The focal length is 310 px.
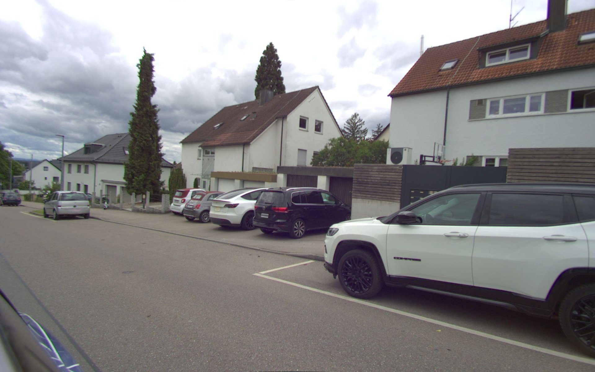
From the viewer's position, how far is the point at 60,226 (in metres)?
14.1

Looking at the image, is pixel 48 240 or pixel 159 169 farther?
pixel 159 169

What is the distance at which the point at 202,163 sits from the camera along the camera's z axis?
28327mm

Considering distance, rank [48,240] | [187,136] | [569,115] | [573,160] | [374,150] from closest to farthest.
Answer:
[573,160] < [48,240] < [569,115] < [374,150] < [187,136]

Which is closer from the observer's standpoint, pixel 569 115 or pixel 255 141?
pixel 569 115

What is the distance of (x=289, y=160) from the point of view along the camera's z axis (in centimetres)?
2441

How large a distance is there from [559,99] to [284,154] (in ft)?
53.6

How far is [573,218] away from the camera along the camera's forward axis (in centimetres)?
301

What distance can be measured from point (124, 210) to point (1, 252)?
54.3 ft

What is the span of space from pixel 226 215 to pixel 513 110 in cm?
1654

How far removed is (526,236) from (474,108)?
14660 mm

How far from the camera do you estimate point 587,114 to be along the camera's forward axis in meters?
12.6

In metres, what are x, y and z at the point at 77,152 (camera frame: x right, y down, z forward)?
(-35.44, -5.27, 50.91)

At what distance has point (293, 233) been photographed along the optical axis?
9.92m

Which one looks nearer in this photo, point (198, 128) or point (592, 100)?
point (592, 100)

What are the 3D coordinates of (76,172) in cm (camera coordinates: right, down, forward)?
(-3276, -176, 4673)

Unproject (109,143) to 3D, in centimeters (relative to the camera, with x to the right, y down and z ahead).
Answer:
(-2785, -606, 4702)

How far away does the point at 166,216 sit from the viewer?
18.2 meters

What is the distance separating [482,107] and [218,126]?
22629 millimetres

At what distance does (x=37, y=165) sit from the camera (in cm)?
7739

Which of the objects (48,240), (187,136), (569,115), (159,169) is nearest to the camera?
(48,240)

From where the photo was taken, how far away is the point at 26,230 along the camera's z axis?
41.0ft

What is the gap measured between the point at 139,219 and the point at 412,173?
14.5 m
